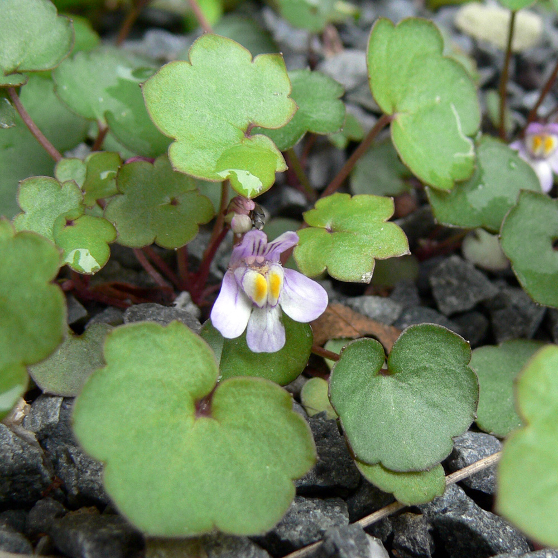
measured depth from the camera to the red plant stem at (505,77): 11.3 centimetres
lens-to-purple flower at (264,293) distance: 7.8 centimetres
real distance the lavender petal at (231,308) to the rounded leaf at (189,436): 1.3 centimetres
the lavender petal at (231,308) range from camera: 7.7 centimetres
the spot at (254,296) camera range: 7.8 centimetres
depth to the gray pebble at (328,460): 8.1 centimetres
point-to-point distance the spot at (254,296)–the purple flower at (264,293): 0.1 centimetres
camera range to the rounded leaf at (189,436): 7.1 centimetres
